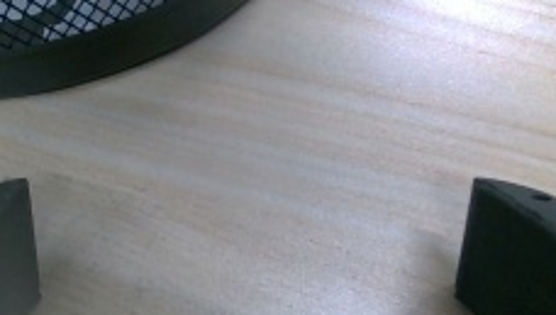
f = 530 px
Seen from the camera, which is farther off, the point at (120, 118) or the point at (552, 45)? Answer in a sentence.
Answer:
The farther one is the point at (552, 45).
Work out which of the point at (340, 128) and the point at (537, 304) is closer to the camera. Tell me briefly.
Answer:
the point at (537, 304)
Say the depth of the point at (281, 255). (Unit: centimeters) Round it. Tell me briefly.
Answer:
Looks like 14 centimeters.
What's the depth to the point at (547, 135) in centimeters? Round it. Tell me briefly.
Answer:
About 17 centimeters from the camera.
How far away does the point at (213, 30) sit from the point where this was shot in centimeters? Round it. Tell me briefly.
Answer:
Somewhere near 18 centimeters.
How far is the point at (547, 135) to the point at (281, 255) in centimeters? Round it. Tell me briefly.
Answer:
About 9 centimeters apart.
